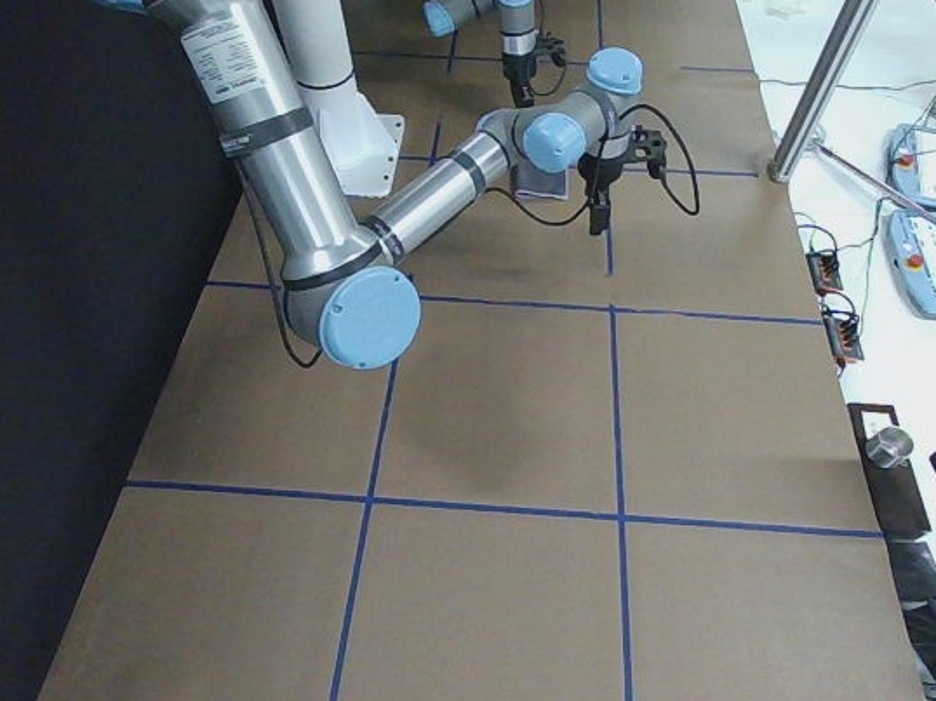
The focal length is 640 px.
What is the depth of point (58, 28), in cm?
89.8
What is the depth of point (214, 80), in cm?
60.2
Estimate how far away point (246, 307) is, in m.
1.234
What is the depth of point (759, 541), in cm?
98.4
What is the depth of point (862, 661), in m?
0.890
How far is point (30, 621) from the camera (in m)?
0.990
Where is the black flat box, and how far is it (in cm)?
(895, 494), 106.5 cm
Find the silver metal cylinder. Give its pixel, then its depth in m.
(889, 447), 1.085 m
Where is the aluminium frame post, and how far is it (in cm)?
(851, 26), 113.0 cm
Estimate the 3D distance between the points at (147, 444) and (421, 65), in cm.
114.6
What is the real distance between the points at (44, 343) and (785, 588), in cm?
114.8
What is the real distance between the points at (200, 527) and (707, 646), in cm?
77.3
